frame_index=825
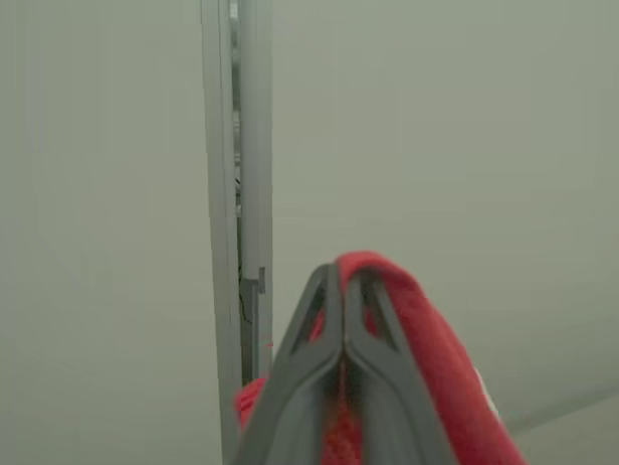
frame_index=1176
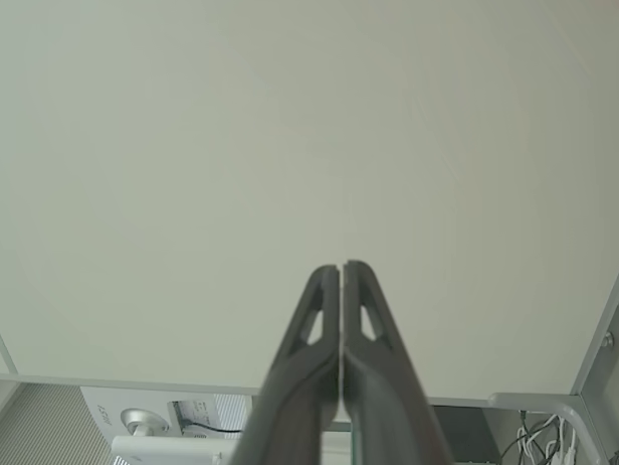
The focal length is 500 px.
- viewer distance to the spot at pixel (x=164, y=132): 75.7 cm.
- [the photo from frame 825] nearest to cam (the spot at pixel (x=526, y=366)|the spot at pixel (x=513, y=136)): The spot at pixel (x=513, y=136).
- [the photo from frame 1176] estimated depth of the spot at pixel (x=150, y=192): 81.3 cm.
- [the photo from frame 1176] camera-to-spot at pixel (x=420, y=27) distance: 64.8 cm.
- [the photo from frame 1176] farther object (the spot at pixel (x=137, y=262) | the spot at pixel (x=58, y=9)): The spot at pixel (x=137, y=262).
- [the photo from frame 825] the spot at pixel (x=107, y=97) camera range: 49.1 cm.
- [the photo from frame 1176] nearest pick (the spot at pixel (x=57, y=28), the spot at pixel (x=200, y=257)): The spot at pixel (x=57, y=28).
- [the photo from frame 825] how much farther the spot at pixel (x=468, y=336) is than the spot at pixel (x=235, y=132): 19.8 cm.
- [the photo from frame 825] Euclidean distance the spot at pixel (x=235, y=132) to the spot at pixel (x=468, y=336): 47.1 cm.
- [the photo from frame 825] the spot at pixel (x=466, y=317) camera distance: 73.7 cm.
